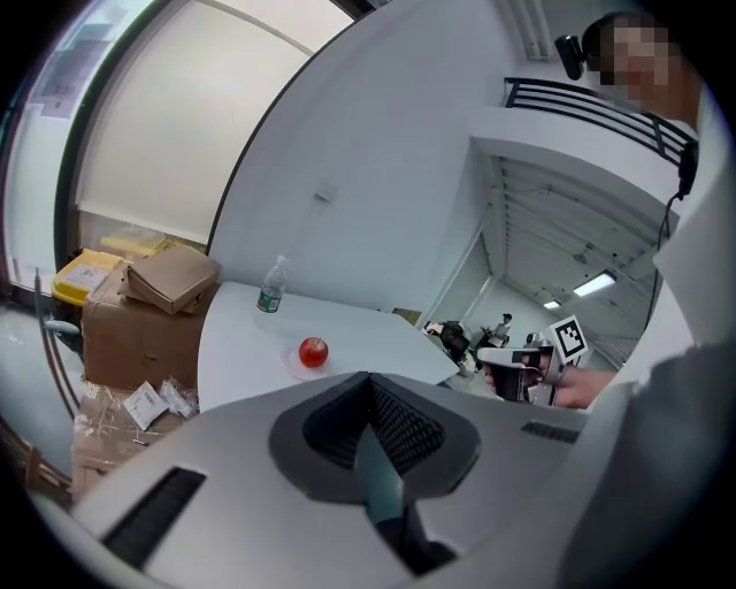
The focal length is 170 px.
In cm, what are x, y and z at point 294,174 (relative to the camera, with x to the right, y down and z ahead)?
(-28.8, -46.6, 57.5)

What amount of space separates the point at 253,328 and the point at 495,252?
438.9 cm

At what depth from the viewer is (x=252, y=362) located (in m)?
0.351

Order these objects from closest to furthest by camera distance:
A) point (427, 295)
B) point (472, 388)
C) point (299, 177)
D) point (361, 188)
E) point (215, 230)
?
point (215, 230) → point (299, 177) → point (361, 188) → point (427, 295) → point (472, 388)

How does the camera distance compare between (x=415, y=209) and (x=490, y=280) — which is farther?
(x=490, y=280)

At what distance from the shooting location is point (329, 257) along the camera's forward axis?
2.911 ft

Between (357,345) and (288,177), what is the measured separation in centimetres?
70.8

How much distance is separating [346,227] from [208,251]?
0.630 meters

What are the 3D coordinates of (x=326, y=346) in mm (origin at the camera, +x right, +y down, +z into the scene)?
(-116, 149, 455)

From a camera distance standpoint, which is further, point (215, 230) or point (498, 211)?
point (498, 211)

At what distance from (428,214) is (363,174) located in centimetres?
66.8

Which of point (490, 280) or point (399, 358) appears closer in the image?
point (399, 358)

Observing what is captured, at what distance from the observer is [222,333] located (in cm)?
36.7

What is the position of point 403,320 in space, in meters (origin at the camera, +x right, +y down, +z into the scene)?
(0.247, 0.198, 1.209)

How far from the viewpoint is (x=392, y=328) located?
98.2 cm

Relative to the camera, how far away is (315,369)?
43.8 cm

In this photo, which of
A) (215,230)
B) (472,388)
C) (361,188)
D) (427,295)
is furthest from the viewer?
(472,388)

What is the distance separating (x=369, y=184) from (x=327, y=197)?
246 mm

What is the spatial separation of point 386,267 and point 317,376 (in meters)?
0.934

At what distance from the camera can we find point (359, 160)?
697 millimetres

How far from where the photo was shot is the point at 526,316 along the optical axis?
4.341 m

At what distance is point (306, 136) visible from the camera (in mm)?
511

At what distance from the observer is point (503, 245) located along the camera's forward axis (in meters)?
3.024
